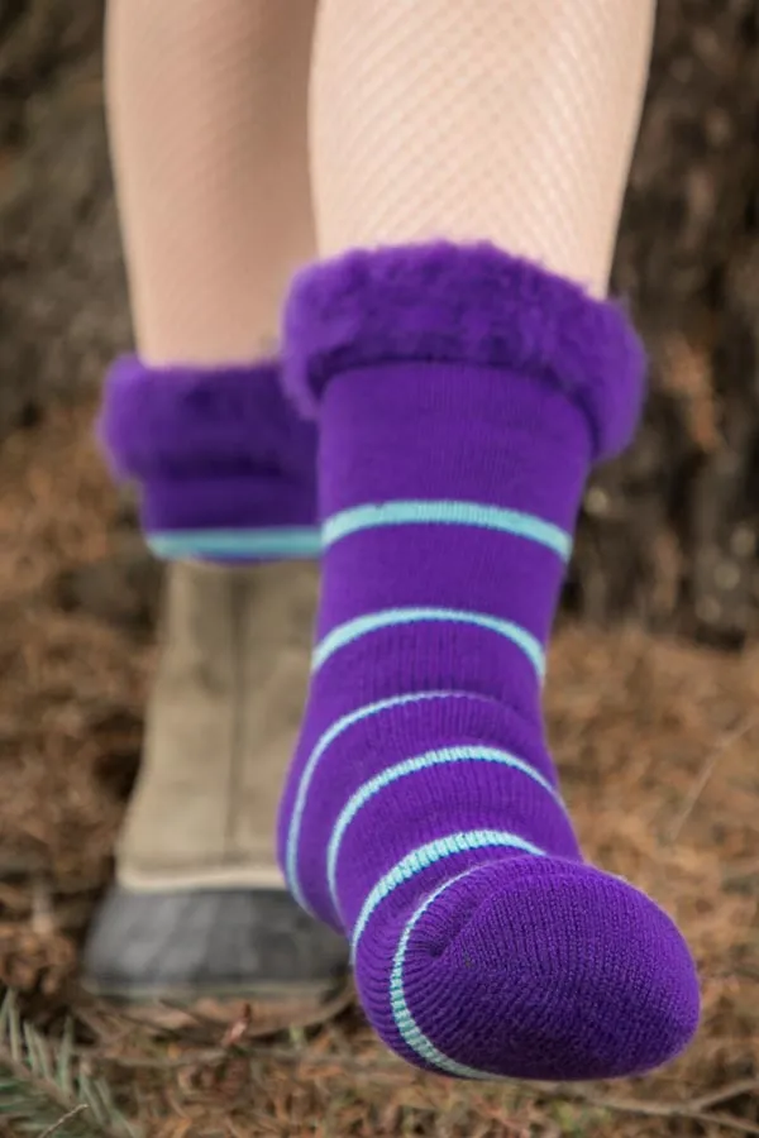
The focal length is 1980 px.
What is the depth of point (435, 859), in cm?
65.8
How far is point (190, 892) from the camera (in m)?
0.919
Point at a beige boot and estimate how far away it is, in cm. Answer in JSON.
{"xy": [218, 804], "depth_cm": 96.0}
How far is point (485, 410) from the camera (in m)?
0.722
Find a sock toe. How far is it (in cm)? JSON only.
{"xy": [531, 976], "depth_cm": 61.0}
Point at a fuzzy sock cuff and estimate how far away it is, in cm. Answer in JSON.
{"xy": [464, 328], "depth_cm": 71.6}
